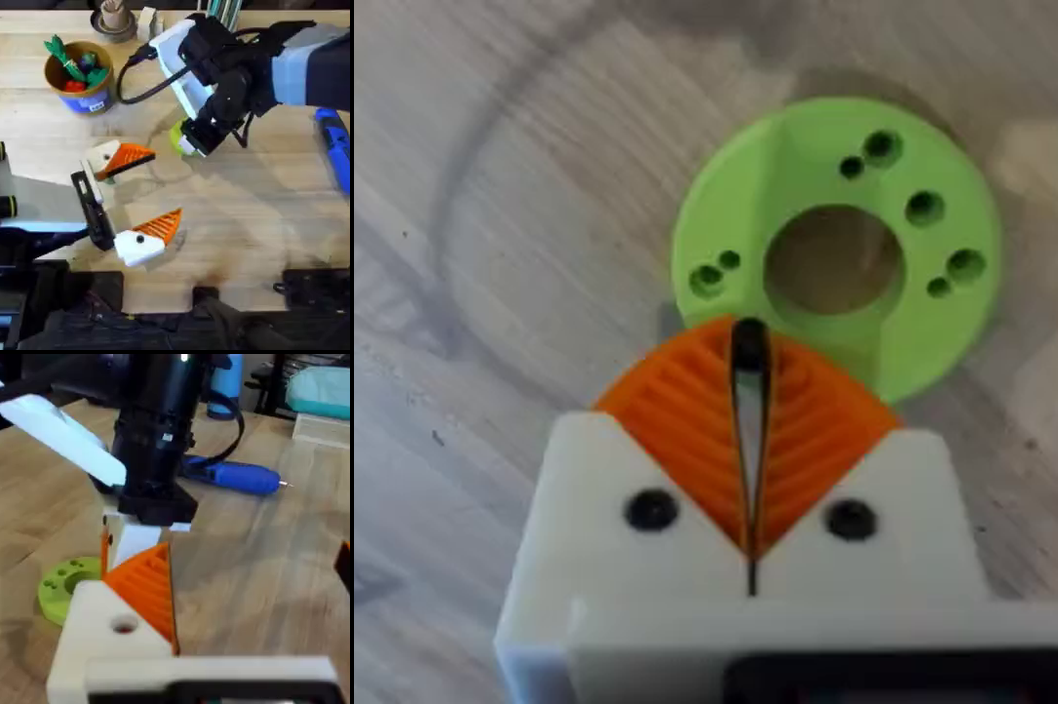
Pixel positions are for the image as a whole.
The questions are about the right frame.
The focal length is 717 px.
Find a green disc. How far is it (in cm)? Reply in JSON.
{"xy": [958, 311], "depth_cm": 19.3}
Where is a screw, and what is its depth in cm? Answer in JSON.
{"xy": [748, 352], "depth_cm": 18.2}
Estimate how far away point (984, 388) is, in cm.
22.3
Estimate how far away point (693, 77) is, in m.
0.196
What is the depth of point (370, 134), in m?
0.209
